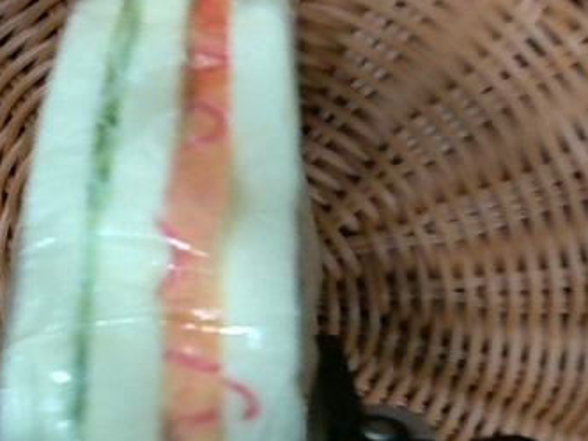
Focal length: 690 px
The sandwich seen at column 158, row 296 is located 6.4 cm from the end effector's fingertips.
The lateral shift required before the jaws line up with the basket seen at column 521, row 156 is 7.7 cm to the right.
